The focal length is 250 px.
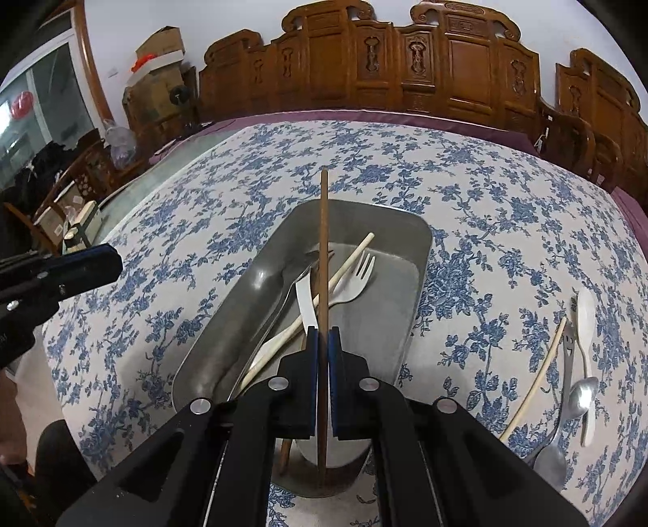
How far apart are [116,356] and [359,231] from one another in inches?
11.88

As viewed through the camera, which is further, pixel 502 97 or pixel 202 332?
pixel 502 97

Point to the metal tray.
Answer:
[421, 260]

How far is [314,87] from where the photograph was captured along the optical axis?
3.463 feet

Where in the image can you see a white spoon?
[586, 320]

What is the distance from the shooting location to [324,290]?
5.42 inches

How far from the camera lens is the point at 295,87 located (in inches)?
43.16

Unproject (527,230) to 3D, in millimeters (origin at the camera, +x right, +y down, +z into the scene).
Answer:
(257, -54, 233)

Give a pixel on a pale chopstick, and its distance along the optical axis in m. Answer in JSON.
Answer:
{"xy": [352, 260], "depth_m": 0.202}

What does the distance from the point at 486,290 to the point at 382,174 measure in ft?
0.75

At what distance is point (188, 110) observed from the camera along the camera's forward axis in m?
1.33

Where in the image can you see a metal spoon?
(583,395)

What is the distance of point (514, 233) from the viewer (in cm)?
23.3

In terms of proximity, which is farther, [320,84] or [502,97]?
[320,84]

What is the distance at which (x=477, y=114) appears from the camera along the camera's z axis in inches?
30.72

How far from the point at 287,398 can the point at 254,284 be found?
0.12m

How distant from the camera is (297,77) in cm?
105.3

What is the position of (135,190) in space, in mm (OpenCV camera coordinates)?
(-537, -237, 535)

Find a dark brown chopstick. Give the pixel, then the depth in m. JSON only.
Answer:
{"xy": [323, 243], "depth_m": 0.151}

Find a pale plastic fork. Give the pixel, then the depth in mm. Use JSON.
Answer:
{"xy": [357, 284], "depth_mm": 207}

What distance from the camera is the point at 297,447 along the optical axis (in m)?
0.14

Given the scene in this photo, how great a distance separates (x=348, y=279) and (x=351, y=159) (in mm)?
264

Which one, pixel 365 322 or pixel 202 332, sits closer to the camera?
pixel 202 332
